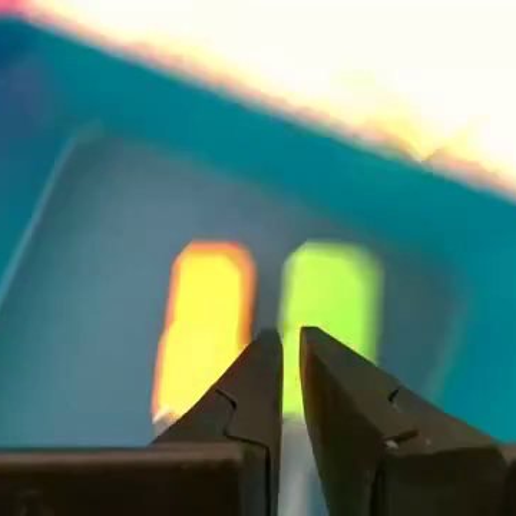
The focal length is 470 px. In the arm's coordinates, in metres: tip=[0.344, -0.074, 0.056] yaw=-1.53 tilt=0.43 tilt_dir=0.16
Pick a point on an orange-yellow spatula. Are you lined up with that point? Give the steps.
Orange-yellow spatula: at (202, 323)
Where the gripper would land: (279, 326)
Error right in the image: about -0.027 m
Error up in the image: about 0.002 m
Image right, in the arm's axes = (cos(yaw), sin(yaw)) = (cos(-1.53), sin(-1.53)) = (0.041, -0.999)
Image up, in the arm's axes = (-sin(yaw), cos(yaw)) = (0.999, 0.041)
Move = error right * image right + error up * image up = -0.027 * (0.041, -0.999) + 0.002 * (0.999, 0.041) = (0.001, 0.027) m
Goal = tip + move = (0.344, -0.074) + (0.001, 0.027) = (0.345, -0.047) m
Length of the move = sqrt(0.001^2 + 0.027^2) = 0.027 m
Lined up (within 0.02 m)? 0.027 >= 0.02, so no
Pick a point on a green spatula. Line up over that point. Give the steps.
Green spatula: at (331, 293)
Where the gripper would land: (279, 326)
Error right in the image: about 0.020 m
Error up in the image: about 0.013 m
Image right, in the arm's axes = (cos(yaw), sin(yaw)) = (cos(-1.53), sin(-1.53)) = (0.041, -0.999)
Image up, in the arm's axes = (-sin(yaw), cos(yaw)) = (0.999, 0.041)
Move = error right * image right + error up * image up = 0.020 * (0.041, -0.999) + 0.013 * (0.999, 0.041) = (0.014, -0.019) m
Goal = tip + move = (0.344, -0.074) + (0.014, -0.019) = (0.358, -0.093) m
Length of the move = sqrt(0.014^2 + (-0.019)^2) = 0.024 m
Lined up before the move (within 0.02 m)? 0.024 >= 0.02, so no
